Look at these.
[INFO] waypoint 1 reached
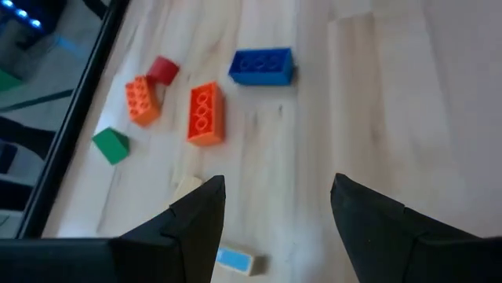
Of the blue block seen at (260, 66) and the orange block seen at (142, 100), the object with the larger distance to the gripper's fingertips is the orange block.
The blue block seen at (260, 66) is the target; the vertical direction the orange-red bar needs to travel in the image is up.
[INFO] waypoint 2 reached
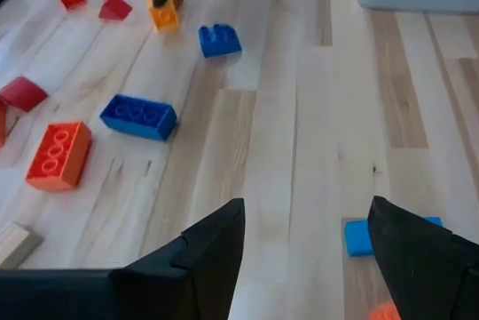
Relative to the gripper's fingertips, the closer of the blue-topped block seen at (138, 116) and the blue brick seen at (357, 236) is the blue brick.
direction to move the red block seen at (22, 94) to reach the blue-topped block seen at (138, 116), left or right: right
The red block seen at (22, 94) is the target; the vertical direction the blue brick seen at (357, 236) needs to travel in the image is up.
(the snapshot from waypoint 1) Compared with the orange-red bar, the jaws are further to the right in the image.
